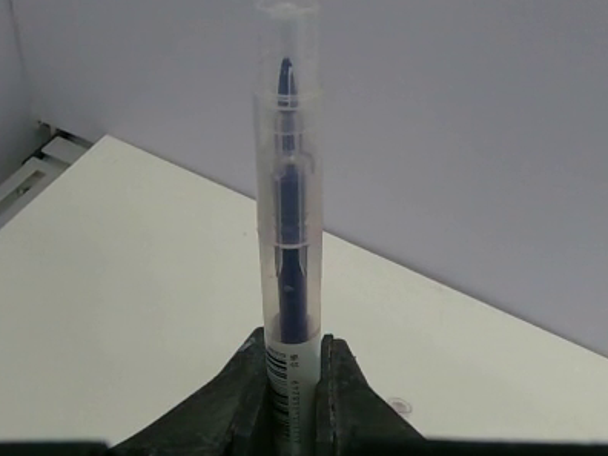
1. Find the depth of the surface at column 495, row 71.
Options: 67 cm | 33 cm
33 cm
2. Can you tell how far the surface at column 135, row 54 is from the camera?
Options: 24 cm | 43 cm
43 cm
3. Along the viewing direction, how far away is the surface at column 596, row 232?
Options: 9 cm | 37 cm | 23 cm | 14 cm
37 cm
